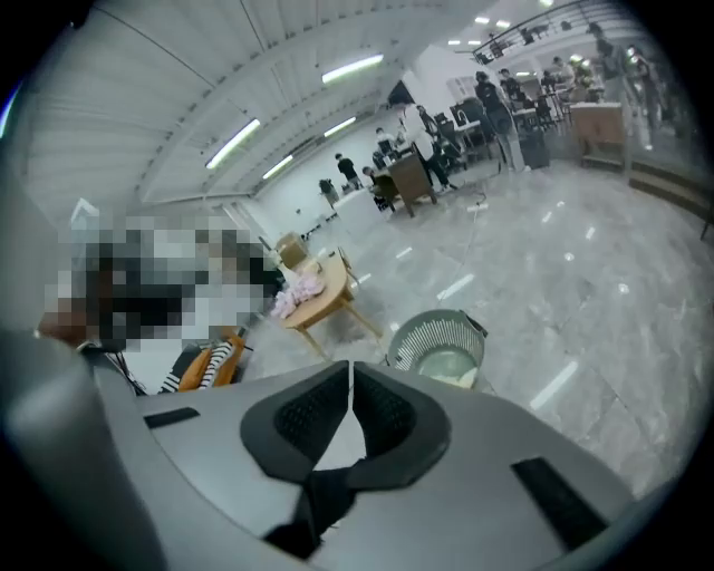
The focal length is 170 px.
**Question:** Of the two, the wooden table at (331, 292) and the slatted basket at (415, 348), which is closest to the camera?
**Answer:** the slatted basket

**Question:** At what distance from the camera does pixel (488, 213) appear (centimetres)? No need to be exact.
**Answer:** 134 cm

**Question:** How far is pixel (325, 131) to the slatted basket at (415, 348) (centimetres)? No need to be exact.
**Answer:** 585 cm

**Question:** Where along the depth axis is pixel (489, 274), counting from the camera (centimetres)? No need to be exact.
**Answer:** 92 cm

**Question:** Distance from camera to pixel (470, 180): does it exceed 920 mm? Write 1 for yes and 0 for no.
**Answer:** 1

